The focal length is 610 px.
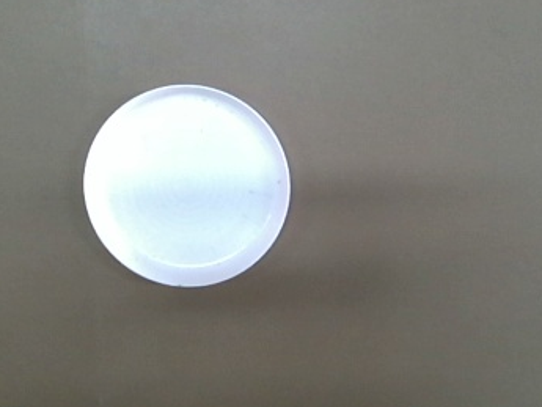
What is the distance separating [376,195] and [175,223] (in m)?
0.189

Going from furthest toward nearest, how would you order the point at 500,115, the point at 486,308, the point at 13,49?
the point at 486,308
the point at 500,115
the point at 13,49

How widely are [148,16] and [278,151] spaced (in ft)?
0.540

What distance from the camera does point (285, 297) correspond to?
588 millimetres

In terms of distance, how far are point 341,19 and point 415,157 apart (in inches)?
5.61

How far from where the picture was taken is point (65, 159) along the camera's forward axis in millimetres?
551

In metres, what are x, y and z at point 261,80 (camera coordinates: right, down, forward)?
(-0.009, -0.110, 0.546)

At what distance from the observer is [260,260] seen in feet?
1.900

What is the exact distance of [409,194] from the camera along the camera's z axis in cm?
57.5

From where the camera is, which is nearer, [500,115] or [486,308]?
[500,115]

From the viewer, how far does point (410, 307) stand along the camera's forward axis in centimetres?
59.7

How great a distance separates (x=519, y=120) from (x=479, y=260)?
13.6 cm

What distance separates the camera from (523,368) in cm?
61.7

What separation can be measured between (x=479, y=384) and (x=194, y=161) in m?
0.364

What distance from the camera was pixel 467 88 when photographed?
0.557 metres

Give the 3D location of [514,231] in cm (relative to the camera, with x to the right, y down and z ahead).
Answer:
(23.2, 2.7, 58.8)

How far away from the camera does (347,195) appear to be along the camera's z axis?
57.2cm

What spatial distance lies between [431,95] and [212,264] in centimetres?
25.4

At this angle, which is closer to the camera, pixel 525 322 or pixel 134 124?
pixel 134 124

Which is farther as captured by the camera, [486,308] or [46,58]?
[486,308]

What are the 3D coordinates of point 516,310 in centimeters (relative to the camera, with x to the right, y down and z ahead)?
(24.1, 10.5, 60.4)

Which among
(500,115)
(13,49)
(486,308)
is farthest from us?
(486,308)

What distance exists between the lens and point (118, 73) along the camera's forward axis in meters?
0.538
